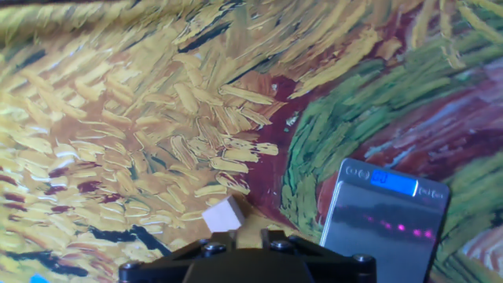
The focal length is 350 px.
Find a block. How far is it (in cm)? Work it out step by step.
Position in the image: (224, 218)
Edge pixels: (207, 226), (239, 208)
Span in pixels = √((239 - 207)² + (226 - 208)²) = 37 px
Actual span ≈ 3.5 cm
Distance from the camera = focal length · actual span / span in pixels = 350 · 3.5 / 37 = 33.1 cm
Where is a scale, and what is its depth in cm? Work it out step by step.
Position in the image: (388, 205)
Edge pixels: (329, 211), (437, 240)
Span in pixels = √((437 - 329)² + (240 - 211)²) = 112 px
Actual span ≈ 10.5 cm
Distance from the camera = focal length · actual span / span in pixels = 350 · 10.5 / 112 = 32.8 cm
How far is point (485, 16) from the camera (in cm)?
35.0
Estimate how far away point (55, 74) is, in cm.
39.5
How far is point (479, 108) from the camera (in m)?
0.350
